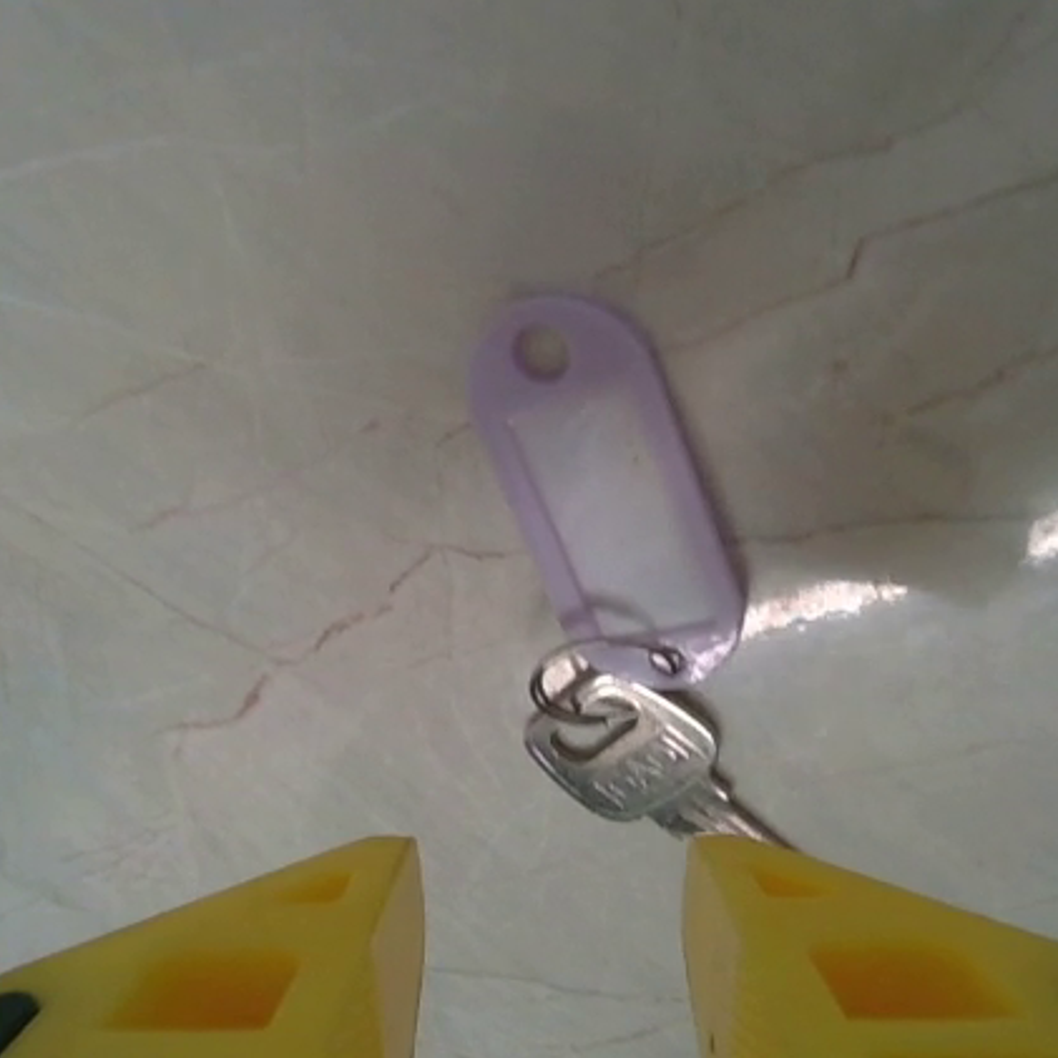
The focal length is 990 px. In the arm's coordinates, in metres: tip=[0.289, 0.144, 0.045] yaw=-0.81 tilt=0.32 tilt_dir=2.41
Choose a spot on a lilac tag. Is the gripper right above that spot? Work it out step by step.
Lilac tag: pixel (576, 420)
Going straight down, the gripper lands at: (636, 671)
Gap right in the picture ≈ -0.007 m
Gap up in the picture ≈ 0.033 m
Picture right, in the arm's axes = (cos(yaw), sin(yaw)) = (cos(-0.81), sin(-0.81)) = (0.689, -0.724)
Picture up, in the arm's axes = (-sin(yaw), cos(yaw)) = (0.724, 0.689)
Move = gap right × picture right + gap up × picture up = -0.007 × (0.689, -0.724) + 0.033 × (0.724, 0.689) = (0.019, 0.028) m
Goal = tip + move = (0.289, 0.144) + (0.019, 0.028) = (0.308, 0.172) m
Distance to move = √(0.019² + 0.028²) = 0.034 m
Lined up (within 0.02 m)? 0.034 ≥ 0.02, so no
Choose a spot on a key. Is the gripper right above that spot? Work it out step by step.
Key: pixel (642, 762)
Going straight down, the gripper lands at: (636, 671)
Gap right in the picture ≈ 0.001 m
Gap up in the picture ≈ -0.015 m
Picture right, in the arm's axes = (cos(yaw), sin(yaw)) = (cos(-0.81), sin(-0.81)) = (0.689, -0.724)
Picture up, in the arm's axes = (-sin(yaw), cos(yaw)) = (0.724, 0.689)
Move = gap right × picture right + gap up × picture up = 0.001 × (0.689, -0.724) + (-0.015) × (0.724, 0.689) = (-0.010, -0.011) m
Goal = tip + move = (0.289, 0.144) + (-0.010, -0.011) = (0.279, 0.133) m
Distance to move = √((-0.010)² + (-0.011)²) = 0.015 m
Lined up (within 0.02 m)? 0.015 < 0.02, so yes
